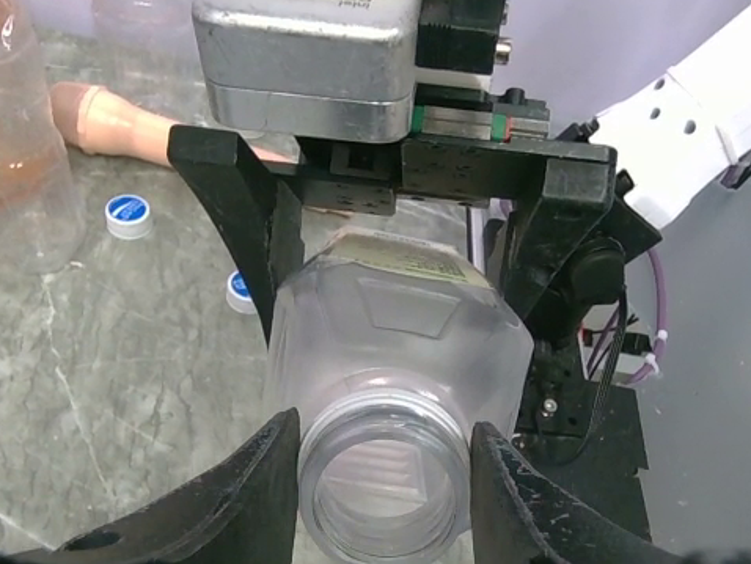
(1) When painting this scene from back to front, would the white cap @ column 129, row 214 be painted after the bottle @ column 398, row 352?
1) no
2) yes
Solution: 1) no
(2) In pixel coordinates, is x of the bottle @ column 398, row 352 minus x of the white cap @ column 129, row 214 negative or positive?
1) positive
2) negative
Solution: 1) positive
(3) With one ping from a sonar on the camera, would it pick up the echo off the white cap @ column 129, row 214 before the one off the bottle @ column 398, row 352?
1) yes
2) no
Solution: 2) no
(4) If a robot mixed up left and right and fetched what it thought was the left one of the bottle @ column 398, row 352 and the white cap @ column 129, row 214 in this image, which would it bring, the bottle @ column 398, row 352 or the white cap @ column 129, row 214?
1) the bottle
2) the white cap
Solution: 1) the bottle
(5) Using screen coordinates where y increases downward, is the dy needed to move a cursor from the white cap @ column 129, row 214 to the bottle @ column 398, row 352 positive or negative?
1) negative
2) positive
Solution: 2) positive
